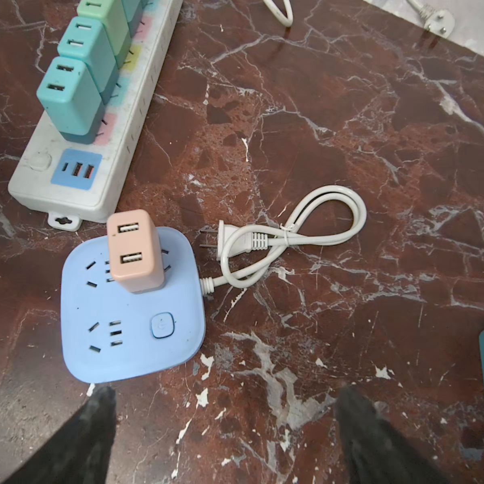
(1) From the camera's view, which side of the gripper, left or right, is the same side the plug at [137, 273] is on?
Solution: Left
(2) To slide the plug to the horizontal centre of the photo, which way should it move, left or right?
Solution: Right
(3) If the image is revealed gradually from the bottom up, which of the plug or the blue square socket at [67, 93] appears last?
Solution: The blue square socket
